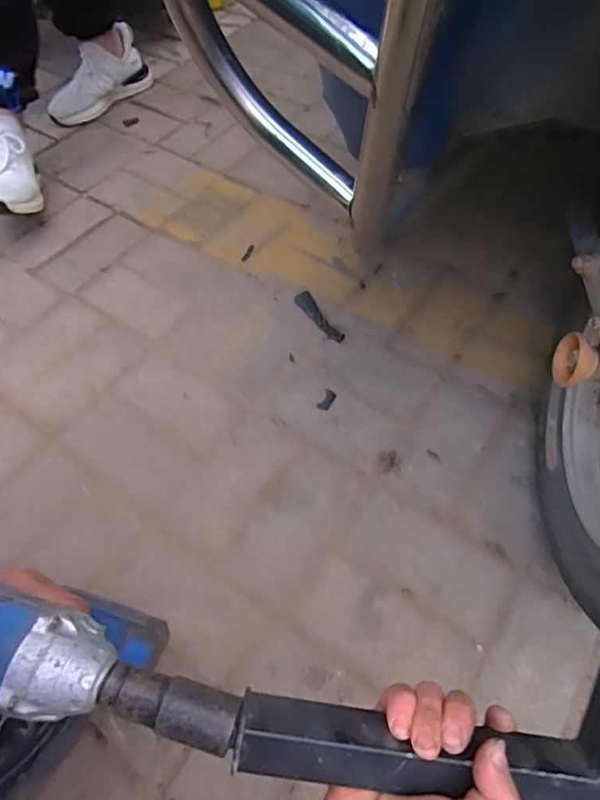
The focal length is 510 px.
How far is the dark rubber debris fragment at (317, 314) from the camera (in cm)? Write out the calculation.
Opposite edges: (299, 292), (341, 343)
Real size: about 10.3 cm
Size in pixels = sqrt((341 - 299)^2 + (343 - 292)^2) = 66 px
Depth = focal length * real size / size in pixels = 510 * 10.3 / 66 = 79.6 cm
